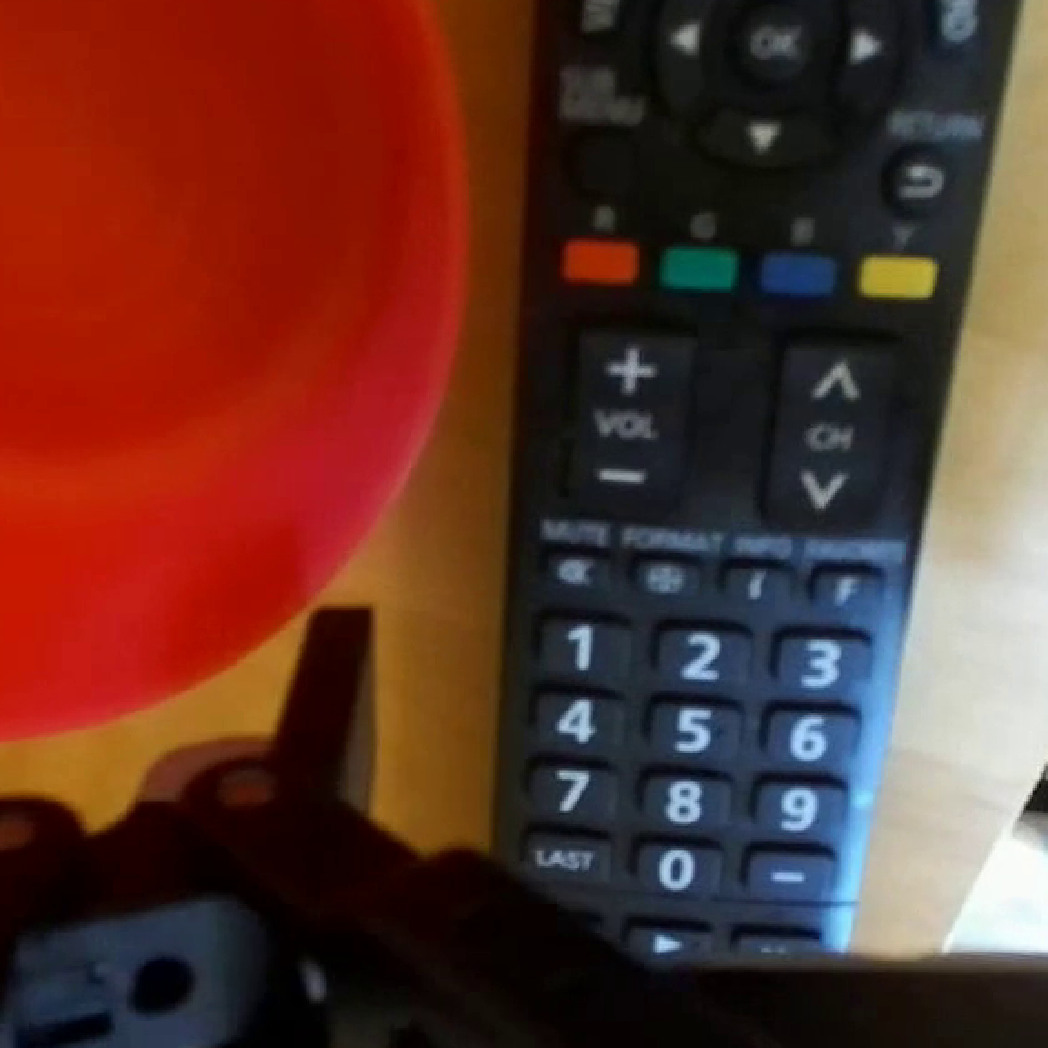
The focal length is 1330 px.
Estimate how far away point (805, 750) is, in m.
0.17
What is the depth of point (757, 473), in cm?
15.3
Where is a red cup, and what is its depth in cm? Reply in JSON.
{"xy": [31, 259], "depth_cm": 17.3}
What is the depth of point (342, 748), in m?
0.13
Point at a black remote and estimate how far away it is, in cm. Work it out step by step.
Position in the image: (741, 310)
Opposite edges: (517, 390), (944, 413)
Span in pixels = sqrt((944 - 517)**2 + (413 - 390)**2) = 428 px
Physical span ~ 4.8 cm
Depth = focal length * physical span / span in pixels = 1330 * 4.8 / 428 = 14.9 cm
